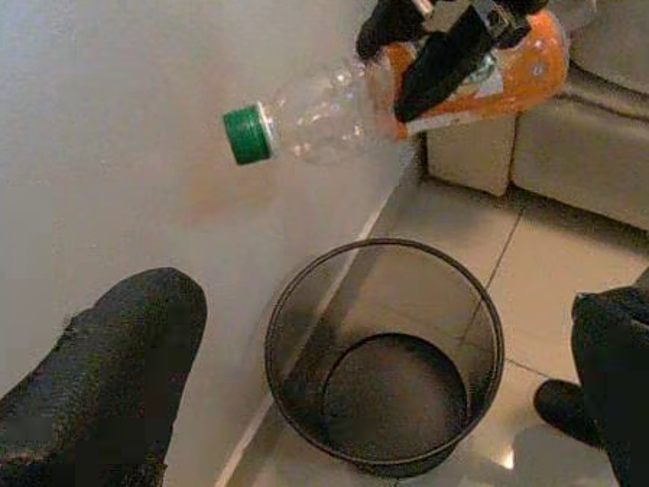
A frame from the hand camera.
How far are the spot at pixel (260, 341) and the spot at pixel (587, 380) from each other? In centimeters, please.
58.0 centimetres

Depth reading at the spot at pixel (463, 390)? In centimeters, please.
78.9 centimetres

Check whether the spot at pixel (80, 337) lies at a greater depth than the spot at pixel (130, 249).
No

